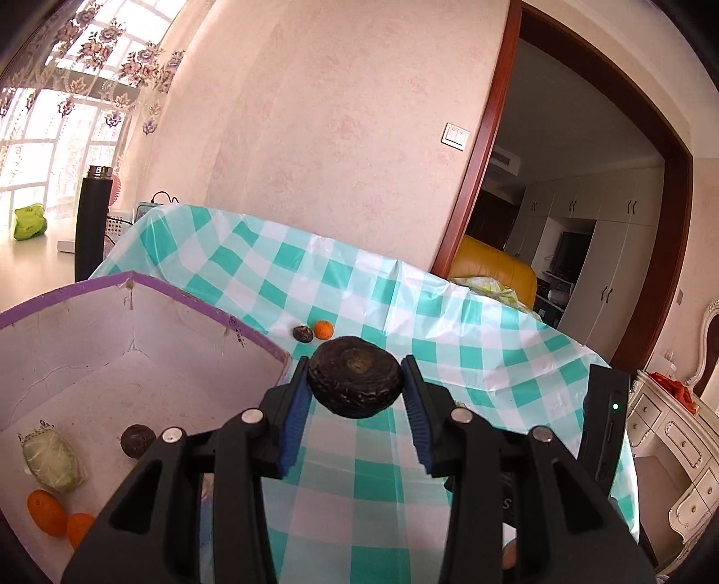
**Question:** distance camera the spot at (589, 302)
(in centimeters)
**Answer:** ~180.0 centimeters.

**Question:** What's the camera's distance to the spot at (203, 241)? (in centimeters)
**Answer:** ~43.1 centimeters.

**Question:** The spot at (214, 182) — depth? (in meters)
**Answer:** ~0.778 meters.

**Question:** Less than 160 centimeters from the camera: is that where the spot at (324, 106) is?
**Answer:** Yes.

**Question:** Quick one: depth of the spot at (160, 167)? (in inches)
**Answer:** ~29.5 inches.

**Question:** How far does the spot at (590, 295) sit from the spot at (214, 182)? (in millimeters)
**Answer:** ~2743 millimeters.

